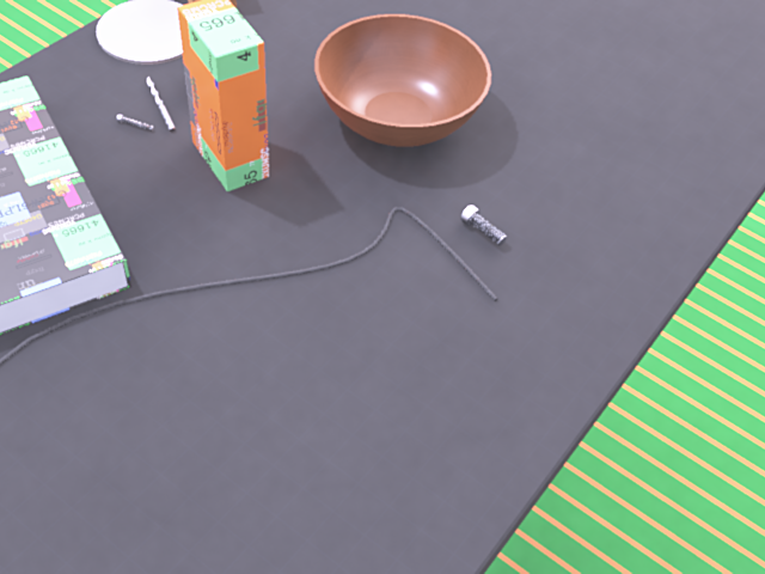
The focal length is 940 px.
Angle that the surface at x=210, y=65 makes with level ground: 90 deg
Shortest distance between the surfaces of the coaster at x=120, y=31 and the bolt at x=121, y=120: 7.5 centimeters
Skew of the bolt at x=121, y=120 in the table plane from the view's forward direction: 74 deg
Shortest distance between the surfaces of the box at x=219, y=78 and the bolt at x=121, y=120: 3.7 centimeters
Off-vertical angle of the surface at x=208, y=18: 90 deg
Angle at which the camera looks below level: 51 deg
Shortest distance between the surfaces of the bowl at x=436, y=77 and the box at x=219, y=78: 6.1 centimeters
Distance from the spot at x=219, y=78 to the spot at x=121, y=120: 16.7 centimeters
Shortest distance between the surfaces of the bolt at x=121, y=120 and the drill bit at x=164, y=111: 1.1 centimeters
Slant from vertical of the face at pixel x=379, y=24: 15 deg
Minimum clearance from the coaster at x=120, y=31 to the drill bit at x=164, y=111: 2.4 centimeters
